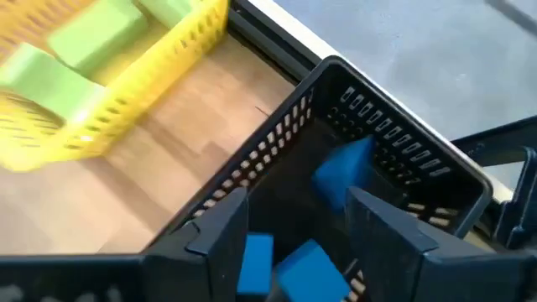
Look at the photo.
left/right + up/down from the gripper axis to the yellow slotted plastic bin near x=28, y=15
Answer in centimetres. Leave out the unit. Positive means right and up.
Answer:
(-17.1, 7.8)
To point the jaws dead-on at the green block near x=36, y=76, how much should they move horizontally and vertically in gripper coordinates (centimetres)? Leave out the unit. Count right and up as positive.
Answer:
(-15.6, 4.1)
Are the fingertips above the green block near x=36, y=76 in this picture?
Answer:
no
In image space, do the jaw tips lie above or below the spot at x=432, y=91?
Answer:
below
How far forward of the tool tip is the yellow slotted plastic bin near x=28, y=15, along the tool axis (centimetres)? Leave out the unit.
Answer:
10.1
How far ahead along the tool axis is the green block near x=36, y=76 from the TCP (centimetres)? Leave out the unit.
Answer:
7.5
